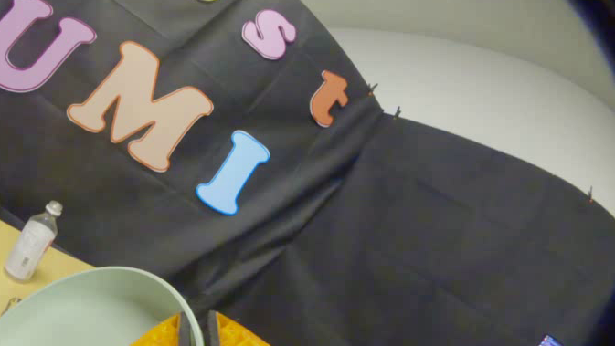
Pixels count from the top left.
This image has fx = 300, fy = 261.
> Quick one: depth of point column 437, row 302?
83.4cm
> What depth would a depth sensor at the camera report for point column 163, row 111?
76.1cm
> When you look at this picture and think about how far things are from the camera, which would you say is nearer, point column 409, row 92 or point column 291, row 281?
point column 291, row 281
> Could you work out the distance between point column 291, row 281 and point column 163, row 111?
80.9cm
